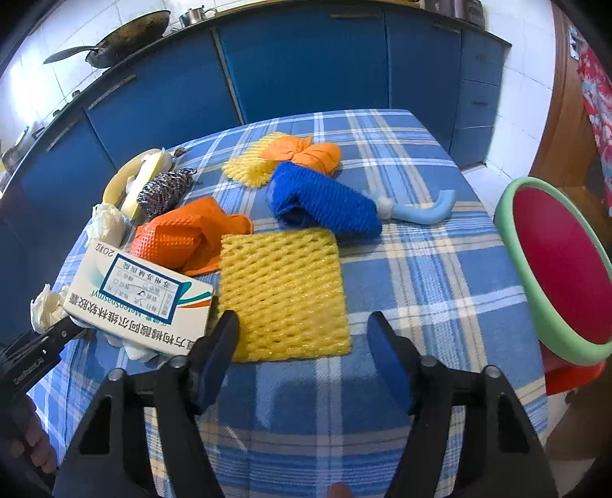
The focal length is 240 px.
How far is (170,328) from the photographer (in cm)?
11.0

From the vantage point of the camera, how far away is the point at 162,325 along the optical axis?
10.8cm

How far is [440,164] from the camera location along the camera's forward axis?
0.653 ft

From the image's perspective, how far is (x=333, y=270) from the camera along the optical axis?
0.13 meters

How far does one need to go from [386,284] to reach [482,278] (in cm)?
7.1

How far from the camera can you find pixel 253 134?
303 mm

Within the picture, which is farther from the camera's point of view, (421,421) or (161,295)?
(161,295)

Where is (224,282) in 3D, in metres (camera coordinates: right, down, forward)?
(-0.048, 0.017, 0.134)

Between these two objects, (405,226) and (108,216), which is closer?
(405,226)

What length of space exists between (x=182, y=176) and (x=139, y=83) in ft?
1.39

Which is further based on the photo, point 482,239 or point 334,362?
point 482,239

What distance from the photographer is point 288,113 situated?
56.2cm

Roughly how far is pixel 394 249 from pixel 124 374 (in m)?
0.16

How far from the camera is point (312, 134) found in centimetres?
27.0

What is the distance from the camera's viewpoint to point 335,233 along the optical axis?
16.6cm

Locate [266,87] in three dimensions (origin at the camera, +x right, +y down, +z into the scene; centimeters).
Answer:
(-9.7, -42.2, 48.3)

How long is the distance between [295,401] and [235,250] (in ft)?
0.32

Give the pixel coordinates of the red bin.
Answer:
(566,268)
